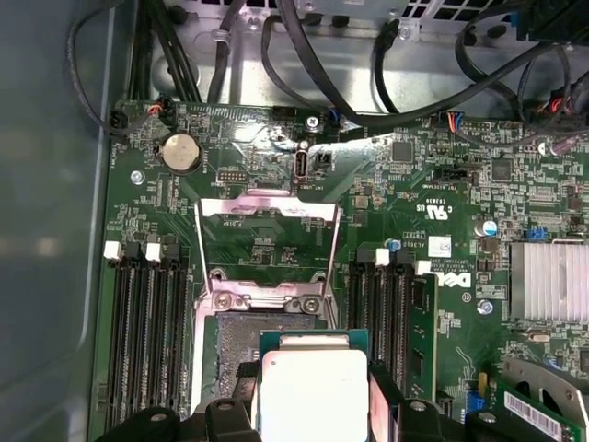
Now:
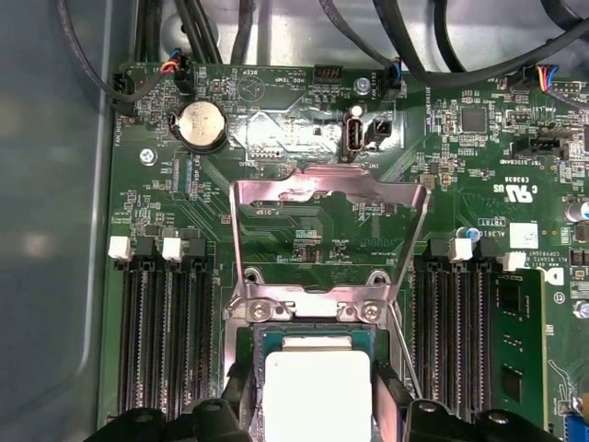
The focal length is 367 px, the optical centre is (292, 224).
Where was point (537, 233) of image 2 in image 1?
[450, 245]
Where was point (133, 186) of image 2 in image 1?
[125, 200]
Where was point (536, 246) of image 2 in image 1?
[449, 255]
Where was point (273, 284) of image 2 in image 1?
[233, 281]
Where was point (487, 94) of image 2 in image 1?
[414, 131]
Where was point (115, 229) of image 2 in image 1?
[109, 235]
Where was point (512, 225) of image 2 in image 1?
[430, 238]
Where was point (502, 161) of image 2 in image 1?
[424, 186]
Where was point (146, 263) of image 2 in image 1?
[133, 263]
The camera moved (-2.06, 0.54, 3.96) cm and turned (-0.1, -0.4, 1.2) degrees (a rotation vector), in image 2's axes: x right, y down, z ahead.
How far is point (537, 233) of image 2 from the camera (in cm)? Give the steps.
In image 1: (450, 245)
Lens distortion: small
With the camera's turn undone = (450, 245) rotated by (0.1, 0.4, -1.2) degrees = (453, 241)
Shift in x = 453 - 537 = -84 px
Pixels from centre = 453 - 292 = 161 px
Depth = (focal length * move right - pixels from centre * move ahead) / shift = (367 * (-2.06) - 161 * 3.96) / (-84) = (-756.02 - 637.56) / (-84) = -1393.58 / (-84) = 16.6 cm
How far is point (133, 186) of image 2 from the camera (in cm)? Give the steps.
In image 1: (125, 200)
Lens distortion: small
With the camera's turn undone = (125, 200) rotated by (0.1, 0.4, -1.2) degrees = (128, 203)
Shift in y = 203 - 186 = 17 px
Pixels from centre = 203 - 224 = -21 px
Depth = (focal length * move down - pixels from centre * move ahead) / shift = (367 * 0.54 - (-21) * 3.96) / 17 = (198.18 - (-83.16)) / 17 = 281.34 / 17 = 16.5 cm
